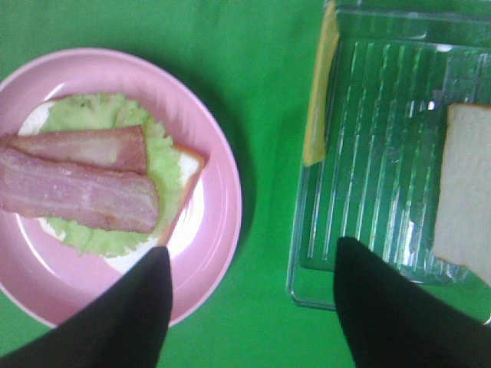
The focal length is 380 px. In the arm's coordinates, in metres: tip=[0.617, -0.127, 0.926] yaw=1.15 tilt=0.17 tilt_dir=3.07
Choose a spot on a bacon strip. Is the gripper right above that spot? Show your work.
Bacon strip: pixel (108, 199)
Going straight down, the gripper lands at: (260, 174)
Error right in the picture ≈ -0.110 m
Error up in the picture ≈ -0.017 m
Picture right, in the arm's axes = (cos(yaw), sin(yaw)) = (cos(1.15), sin(1.15)) = (0.408, 0.913)
Picture up, in the arm's axes = (-sin(yaw), cos(yaw)) = (-0.913, 0.408)
Move = error right · picture right + error up · picture up = -0.110 · (0.408, 0.913) + (-0.017) · (-0.913, 0.408) = (-0.029, -0.107) m
Target = tip + move = (0.617, -0.127) + (-0.029, -0.107) = (0.588, -0.234) m
Distance to move = √((-0.029)² + (-0.107)²) = 0.111 m
Lined up (within 0.02 m)? 0.111 ≥ 0.02, so no
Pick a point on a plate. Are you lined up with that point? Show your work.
Plate: pixel (50, 281)
Going straight down, the gripper lands at: (260, 174)
Error right in the picture ≈ -0.164 m
Error up in the picture ≈ -0.089 m
Picture right, in the arm's axes = (cos(yaw), sin(yaw)) = (cos(1.15), sin(1.15)) = (0.408, 0.913)
Picture up, in the arm's axes = (-sin(yaw), cos(yaw)) = (-0.913, 0.408)
Move = error right · picture right + error up · picture up = -0.164 · (0.408, 0.913) + (-0.089) · (-0.913, 0.408) = (0.014, -0.186) m
Target = tip + move = (0.617, -0.127) + (0.014, -0.186) = (0.631, -0.313) m
Distance to move = √(0.014² + (-0.186)²) = 0.187 m
Lined up (within 0.02 m)? 0.187 ≥ 0.02, so no
